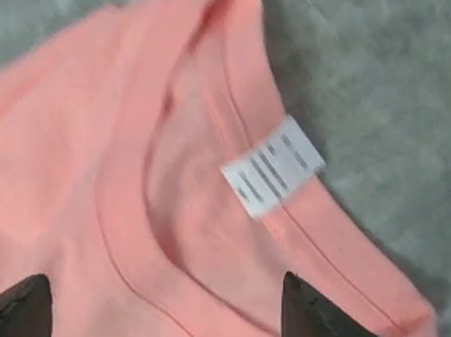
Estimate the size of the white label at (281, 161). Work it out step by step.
True size ≈ 3.6 cm
Endpoints: (238, 195), (309, 140)
Apparent size = √((309 - 238)² + (195 - 140)²) = 90 px
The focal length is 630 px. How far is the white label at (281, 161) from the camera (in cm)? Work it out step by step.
Distance = focal length × true size / apparent size = 630 × 3.6 / 90 = 25.2 cm
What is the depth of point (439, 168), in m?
0.24
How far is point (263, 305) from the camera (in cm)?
26.2
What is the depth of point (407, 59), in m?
0.24
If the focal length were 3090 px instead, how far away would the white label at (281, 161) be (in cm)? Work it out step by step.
Distance = focal length × true size / apparent size = 3090 × 3.6 / 90 = 123.6 cm
